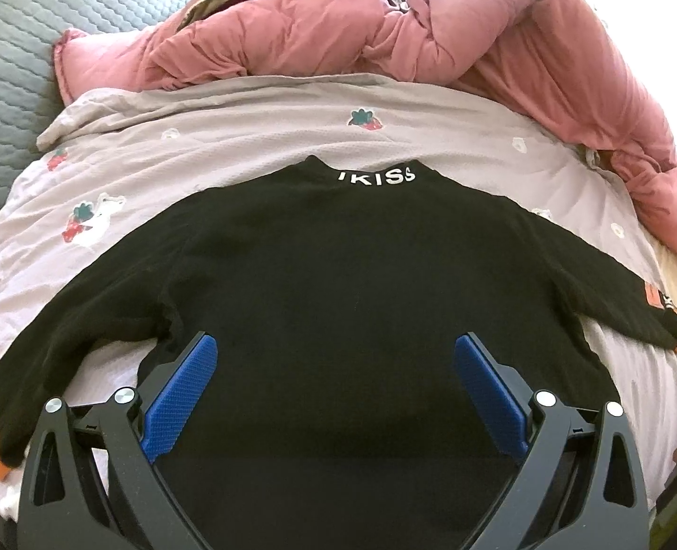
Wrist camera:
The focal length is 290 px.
### Tell me if the surface at (217, 252) is nearer to the camera than 0.1 meters.
No.

### Guess how far the surface at (141, 49) is from the lens. Measure in m. Roughly is fine. Digits only.
0.40

### Find the real distance, not the image one, between the surface at (447, 173) and the surface at (346, 132). Measure in m. Roughly is fine. Digits only.
0.15

### Could you tell me how far apart the surface at (272, 412) and the surface at (141, 49) really are in m? Roughly is fine. Digits only.
0.78

